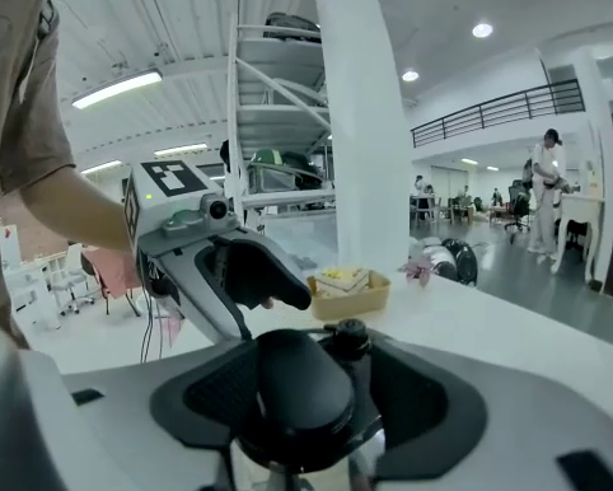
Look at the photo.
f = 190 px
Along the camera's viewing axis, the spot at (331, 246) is 42.1 in out.
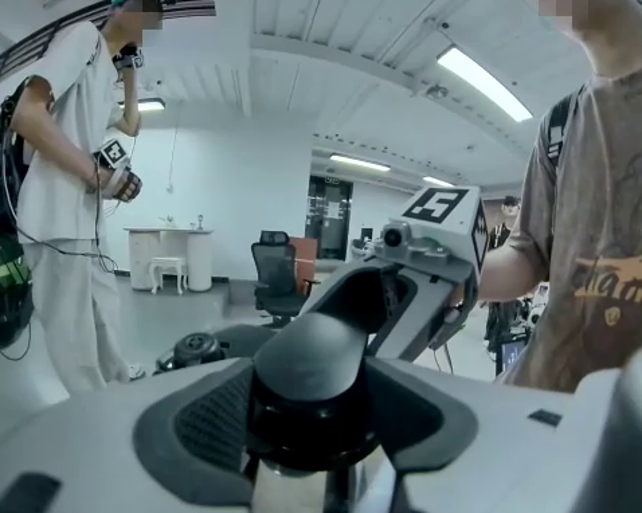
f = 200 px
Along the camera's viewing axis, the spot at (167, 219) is 89.5 in out.
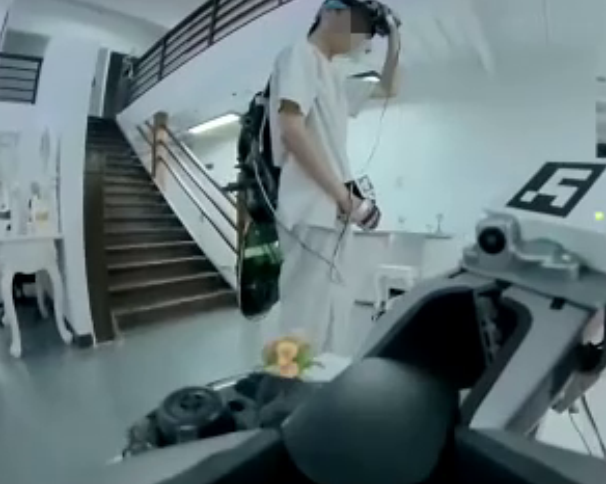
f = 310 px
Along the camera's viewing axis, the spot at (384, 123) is 132.7 in out.
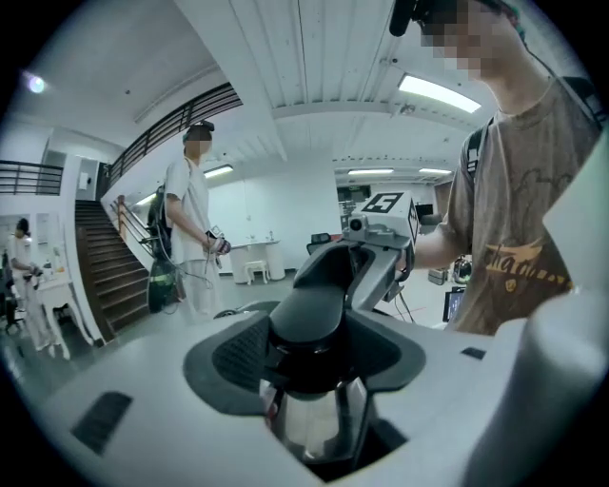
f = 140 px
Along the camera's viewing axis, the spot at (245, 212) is 115.7 in out.
